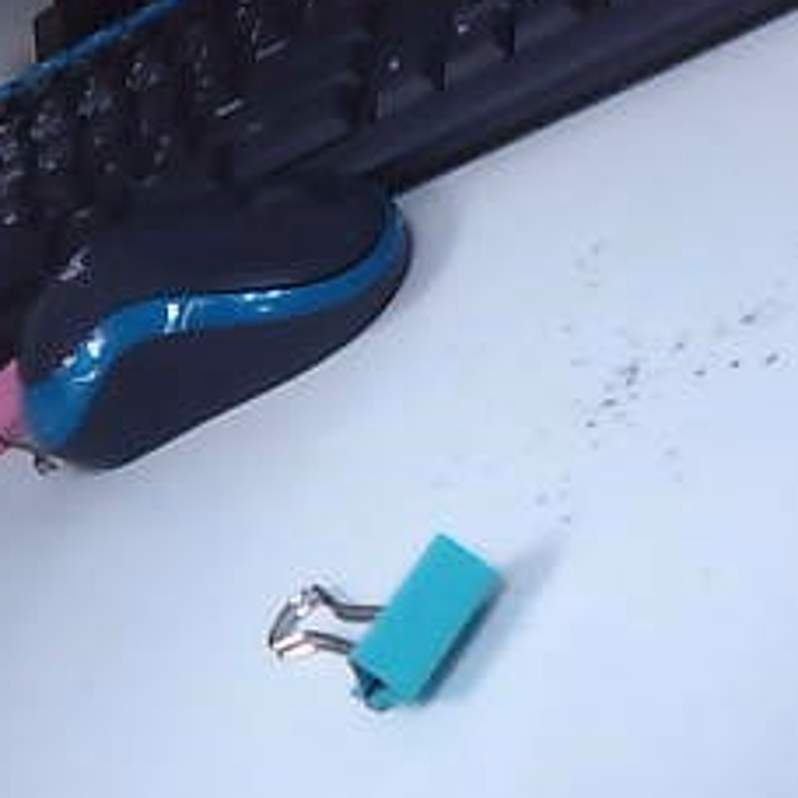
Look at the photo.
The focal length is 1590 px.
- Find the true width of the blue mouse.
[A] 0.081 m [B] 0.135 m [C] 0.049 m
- [C]
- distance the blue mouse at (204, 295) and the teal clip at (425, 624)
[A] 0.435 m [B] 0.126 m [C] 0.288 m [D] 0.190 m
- [B]
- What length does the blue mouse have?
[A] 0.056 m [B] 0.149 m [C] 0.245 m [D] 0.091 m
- [D]
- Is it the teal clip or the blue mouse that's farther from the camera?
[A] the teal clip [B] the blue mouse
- [B]
